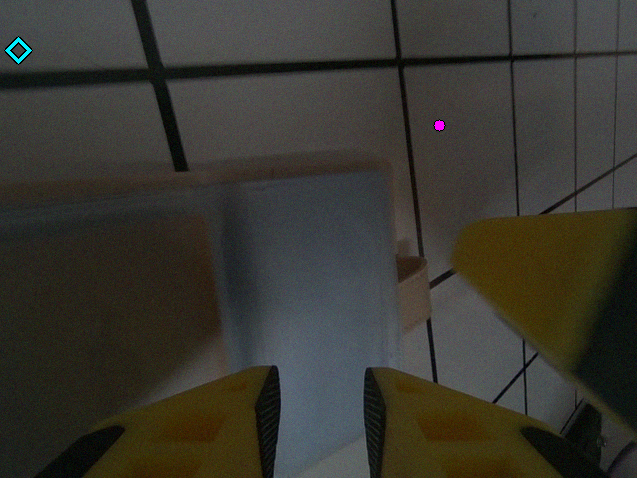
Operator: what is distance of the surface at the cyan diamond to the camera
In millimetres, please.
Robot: About 83 mm.
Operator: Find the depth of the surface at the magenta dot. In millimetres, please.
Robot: About 181 mm.
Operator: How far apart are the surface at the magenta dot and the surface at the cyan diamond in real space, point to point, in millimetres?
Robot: About 155 mm.
